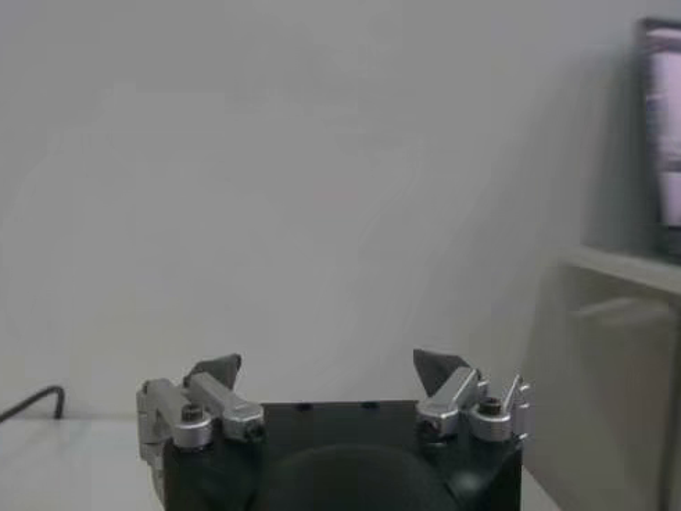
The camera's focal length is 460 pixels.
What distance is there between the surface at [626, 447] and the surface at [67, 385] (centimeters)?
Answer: 69.8
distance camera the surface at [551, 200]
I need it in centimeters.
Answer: 53.9
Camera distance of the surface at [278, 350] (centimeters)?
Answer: 51.7
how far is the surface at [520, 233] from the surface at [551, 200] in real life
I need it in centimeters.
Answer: 5.1
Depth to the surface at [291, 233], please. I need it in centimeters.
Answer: 49.5
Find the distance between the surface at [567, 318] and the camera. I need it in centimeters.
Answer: 56.7
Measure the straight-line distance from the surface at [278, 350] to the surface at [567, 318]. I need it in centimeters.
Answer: 35.2
